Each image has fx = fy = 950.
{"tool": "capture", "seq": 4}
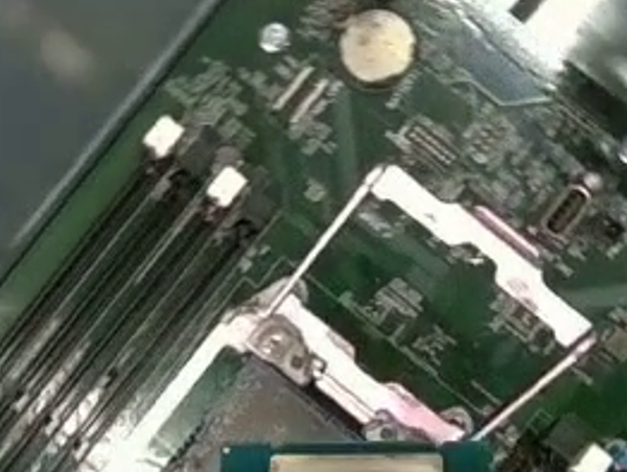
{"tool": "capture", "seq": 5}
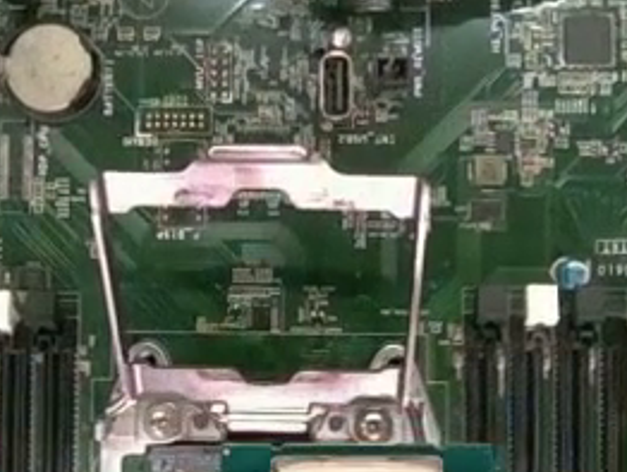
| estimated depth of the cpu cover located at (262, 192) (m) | 0.215 |
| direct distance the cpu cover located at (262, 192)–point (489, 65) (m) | 0.059 |
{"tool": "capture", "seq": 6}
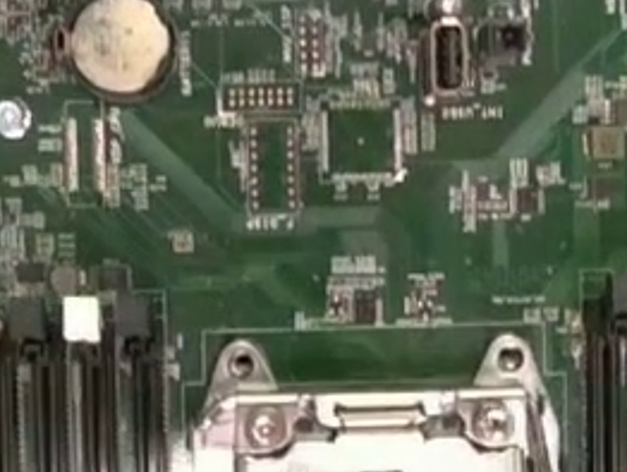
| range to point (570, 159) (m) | 0.199 |
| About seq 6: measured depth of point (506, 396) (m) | 0.195 |
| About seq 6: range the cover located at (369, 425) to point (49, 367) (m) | 0.066 |
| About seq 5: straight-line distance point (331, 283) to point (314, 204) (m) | 0.018 |
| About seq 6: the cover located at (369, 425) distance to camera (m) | 0.194 |
